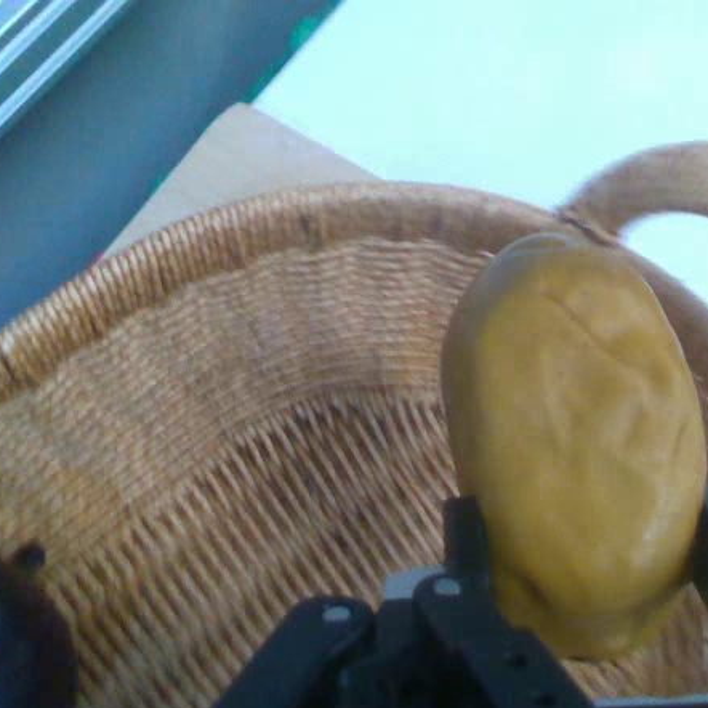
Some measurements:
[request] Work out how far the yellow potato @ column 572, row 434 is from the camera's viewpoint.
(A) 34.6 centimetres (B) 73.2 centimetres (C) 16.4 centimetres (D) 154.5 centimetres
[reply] C
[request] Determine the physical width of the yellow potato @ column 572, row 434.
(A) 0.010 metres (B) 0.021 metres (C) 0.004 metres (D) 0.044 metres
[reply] D
